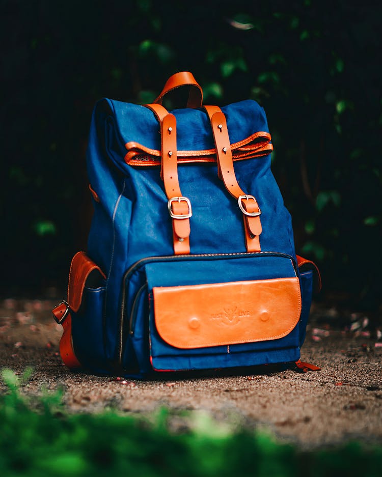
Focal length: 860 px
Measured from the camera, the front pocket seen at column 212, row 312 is 1.278 metres away.
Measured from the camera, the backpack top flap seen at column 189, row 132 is 1.385 metres away.
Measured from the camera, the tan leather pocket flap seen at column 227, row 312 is 1.285 metres away.
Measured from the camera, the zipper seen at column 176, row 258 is 1.295 metres away.
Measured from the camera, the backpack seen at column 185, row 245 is 1.307 metres away.
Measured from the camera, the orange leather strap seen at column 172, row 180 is 1.339 metres away.
